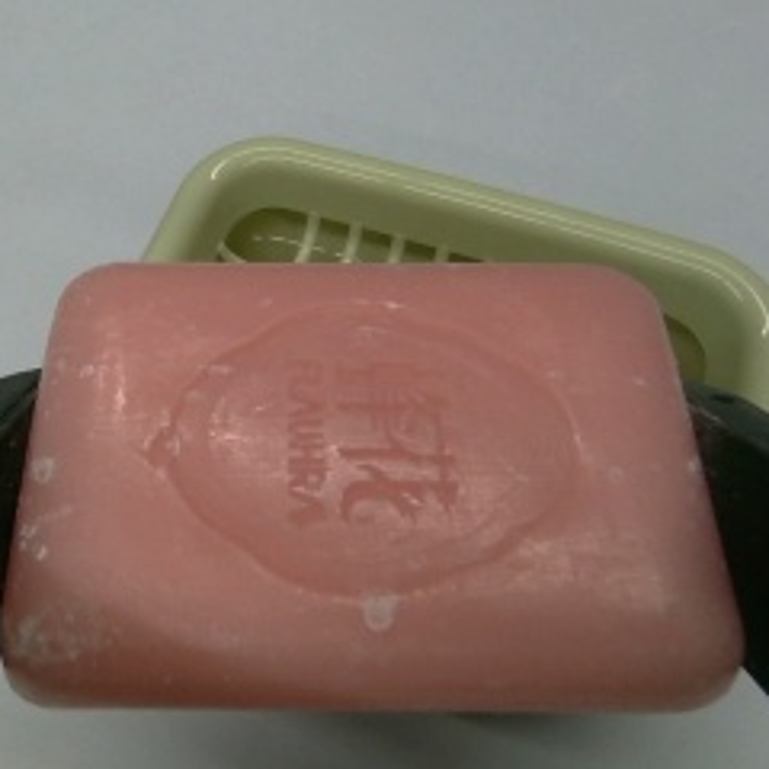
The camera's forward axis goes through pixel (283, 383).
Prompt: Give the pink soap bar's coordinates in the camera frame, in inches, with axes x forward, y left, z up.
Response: 2.7, -0.3, -0.5

